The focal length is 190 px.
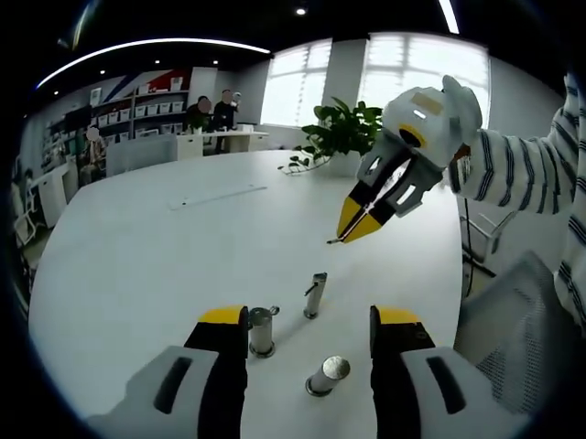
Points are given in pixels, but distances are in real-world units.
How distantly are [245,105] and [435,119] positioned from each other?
5.06 meters

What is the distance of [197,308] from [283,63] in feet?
14.34

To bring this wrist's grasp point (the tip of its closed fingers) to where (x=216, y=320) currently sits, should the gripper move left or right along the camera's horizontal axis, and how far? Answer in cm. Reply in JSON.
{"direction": "left", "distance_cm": 4.6}

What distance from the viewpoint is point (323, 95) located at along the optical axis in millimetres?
2548

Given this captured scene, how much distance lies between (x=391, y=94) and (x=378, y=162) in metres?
2.57

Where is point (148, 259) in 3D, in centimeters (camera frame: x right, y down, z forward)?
(-25.2, 5.8, 23.1)

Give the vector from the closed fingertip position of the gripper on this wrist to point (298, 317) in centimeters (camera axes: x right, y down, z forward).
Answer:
(-1.2, 5.2, 9.1)

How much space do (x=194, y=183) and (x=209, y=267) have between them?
407mm

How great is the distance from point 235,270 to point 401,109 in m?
0.27

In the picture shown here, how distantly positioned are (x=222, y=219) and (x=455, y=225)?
0.75m

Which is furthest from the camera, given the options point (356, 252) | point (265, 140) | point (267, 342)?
point (265, 140)

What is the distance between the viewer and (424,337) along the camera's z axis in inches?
2.59

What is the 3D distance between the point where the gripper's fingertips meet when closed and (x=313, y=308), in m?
0.10

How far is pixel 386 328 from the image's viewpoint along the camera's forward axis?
0.08m

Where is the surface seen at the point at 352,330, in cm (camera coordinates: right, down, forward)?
(5.5, 12.6, 19.7)

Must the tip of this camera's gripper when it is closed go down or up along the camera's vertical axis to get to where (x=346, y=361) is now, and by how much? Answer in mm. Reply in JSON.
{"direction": "down", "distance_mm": 38}

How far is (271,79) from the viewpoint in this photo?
3.28 metres

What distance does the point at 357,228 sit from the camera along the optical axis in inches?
7.96

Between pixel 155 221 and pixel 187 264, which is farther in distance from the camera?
pixel 155 221

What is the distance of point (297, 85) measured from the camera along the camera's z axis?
2907mm

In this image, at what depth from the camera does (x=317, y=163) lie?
92.6 centimetres

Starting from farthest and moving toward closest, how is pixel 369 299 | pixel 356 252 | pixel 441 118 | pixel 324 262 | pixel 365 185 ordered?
1. pixel 356 252
2. pixel 324 262
3. pixel 369 299
4. pixel 365 185
5. pixel 441 118

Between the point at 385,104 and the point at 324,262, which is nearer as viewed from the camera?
the point at 324,262

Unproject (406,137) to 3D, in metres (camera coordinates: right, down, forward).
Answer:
(0.084, -0.072, 0.135)

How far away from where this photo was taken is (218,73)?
3670mm

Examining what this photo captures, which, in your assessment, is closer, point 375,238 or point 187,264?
point 187,264

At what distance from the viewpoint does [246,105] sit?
3954 mm
